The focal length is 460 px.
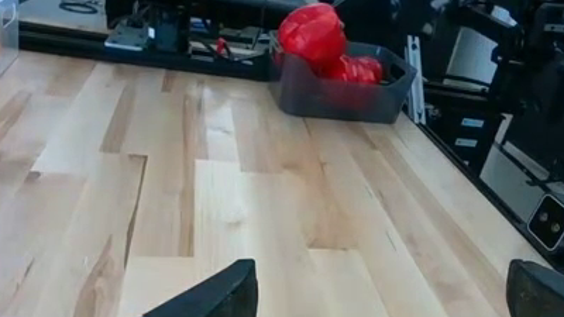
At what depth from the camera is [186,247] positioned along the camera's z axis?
1.146 feet

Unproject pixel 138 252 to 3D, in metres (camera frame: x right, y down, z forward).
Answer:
(-0.100, 0.068, 0.335)

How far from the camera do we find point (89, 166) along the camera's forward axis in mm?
432

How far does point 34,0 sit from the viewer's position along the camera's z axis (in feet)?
12.601

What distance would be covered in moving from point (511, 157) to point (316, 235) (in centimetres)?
332.1

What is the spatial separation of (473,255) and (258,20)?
830 mm

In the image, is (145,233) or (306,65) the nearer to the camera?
(145,233)

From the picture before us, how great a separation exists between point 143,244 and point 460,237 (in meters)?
0.280

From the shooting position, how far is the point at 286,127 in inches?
23.27

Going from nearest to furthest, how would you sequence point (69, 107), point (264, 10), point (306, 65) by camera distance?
point (69, 107) → point (306, 65) → point (264, 10)

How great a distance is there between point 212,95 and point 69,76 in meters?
0.174

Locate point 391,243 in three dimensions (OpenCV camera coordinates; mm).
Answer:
(97, 75, 391)

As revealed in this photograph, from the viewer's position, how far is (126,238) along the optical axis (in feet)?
1.143

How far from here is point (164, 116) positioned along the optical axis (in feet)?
1.835

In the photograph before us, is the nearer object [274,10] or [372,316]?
[372,316]

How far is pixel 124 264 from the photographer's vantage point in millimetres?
323

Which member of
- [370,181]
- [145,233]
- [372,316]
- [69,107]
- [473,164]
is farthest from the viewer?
[473,164]

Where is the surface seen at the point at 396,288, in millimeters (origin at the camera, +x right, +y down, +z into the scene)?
(88, 100, 337)

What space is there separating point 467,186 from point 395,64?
265 mm

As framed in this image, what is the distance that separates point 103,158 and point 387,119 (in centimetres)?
38.6

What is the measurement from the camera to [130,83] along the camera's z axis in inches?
24.97

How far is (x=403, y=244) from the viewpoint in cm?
39.2

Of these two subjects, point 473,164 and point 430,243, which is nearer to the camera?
point 430,243
